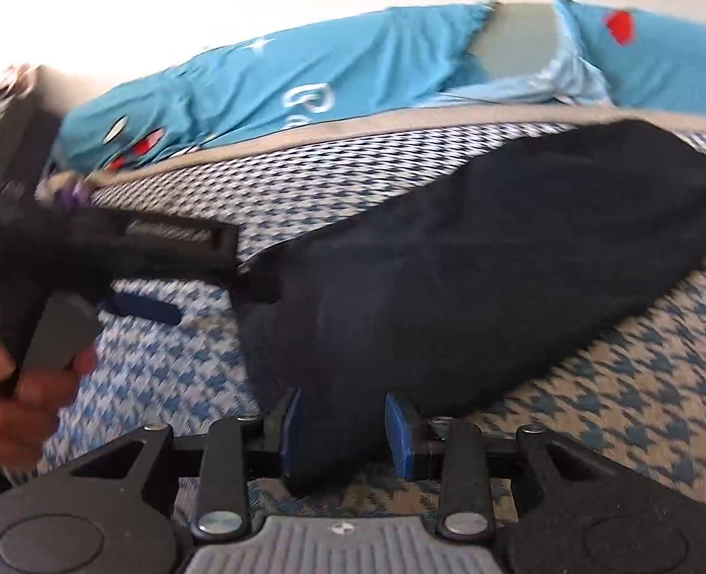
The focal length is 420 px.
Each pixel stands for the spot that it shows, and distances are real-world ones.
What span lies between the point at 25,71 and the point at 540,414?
3.801 feet

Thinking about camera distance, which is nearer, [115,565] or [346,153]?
[115,565]

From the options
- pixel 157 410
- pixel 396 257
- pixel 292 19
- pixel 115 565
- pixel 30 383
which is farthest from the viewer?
pixel 292 19

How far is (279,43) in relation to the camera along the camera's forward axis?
0.577 m

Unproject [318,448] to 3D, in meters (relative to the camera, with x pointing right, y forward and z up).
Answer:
(-0.017, 0.191, -0.077)

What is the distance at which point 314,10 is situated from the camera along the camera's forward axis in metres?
0.599

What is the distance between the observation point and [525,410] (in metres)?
0.185

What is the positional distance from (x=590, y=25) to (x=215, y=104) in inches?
23.73

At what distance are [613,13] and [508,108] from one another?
249 mm

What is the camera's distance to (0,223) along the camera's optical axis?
0.441ft

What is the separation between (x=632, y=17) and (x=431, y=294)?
0.565 metres

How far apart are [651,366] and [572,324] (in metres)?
0.054

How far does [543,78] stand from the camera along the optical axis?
0.481 meters

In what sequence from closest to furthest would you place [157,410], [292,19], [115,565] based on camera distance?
[115,565] < [157,410] < [292,19]

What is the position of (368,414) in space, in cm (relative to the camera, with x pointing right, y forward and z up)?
(0.8, 20.2, -6.3)

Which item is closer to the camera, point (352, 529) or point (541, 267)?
point (352, 529)

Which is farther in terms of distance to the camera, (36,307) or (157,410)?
(157,410)

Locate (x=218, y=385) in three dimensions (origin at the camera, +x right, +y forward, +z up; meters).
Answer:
(-0.082, 0.243, -0.060)

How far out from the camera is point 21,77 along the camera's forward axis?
2.164 ft

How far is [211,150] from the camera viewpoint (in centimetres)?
64.0

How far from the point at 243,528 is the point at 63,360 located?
176mm

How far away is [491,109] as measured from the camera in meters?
0.505

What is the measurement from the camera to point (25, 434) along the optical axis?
15.1 centimetres
